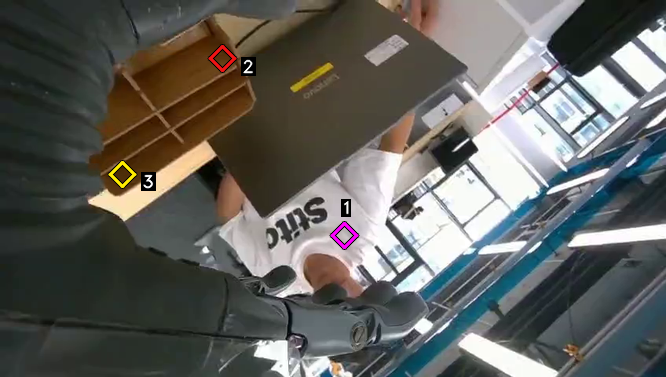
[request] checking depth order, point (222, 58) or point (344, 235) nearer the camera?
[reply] Point (222, 58).
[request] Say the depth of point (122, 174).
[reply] 384 mm.
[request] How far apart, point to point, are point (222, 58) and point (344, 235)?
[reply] 699 mm.
